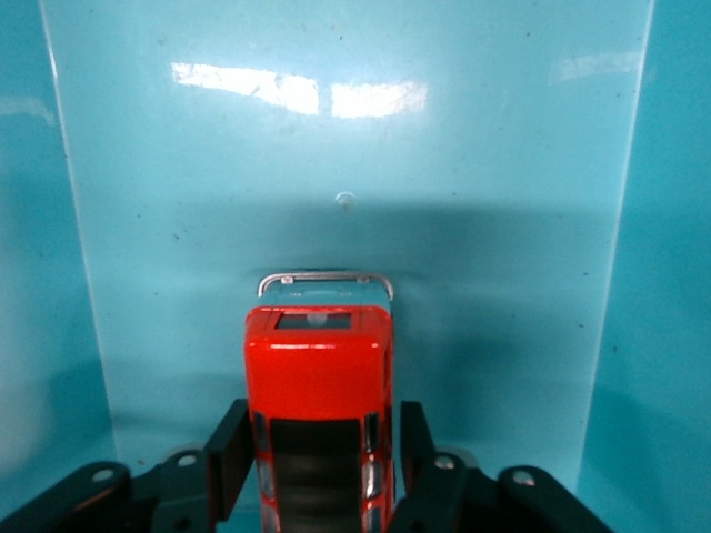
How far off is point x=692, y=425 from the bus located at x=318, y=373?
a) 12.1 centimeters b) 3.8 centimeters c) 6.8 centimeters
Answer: a
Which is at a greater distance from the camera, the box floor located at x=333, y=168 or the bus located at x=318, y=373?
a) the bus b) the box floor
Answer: b
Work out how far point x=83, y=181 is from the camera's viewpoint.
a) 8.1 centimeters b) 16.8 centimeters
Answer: b
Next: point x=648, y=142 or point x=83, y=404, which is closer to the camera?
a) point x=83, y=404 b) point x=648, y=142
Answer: b
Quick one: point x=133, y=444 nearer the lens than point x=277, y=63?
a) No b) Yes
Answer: a
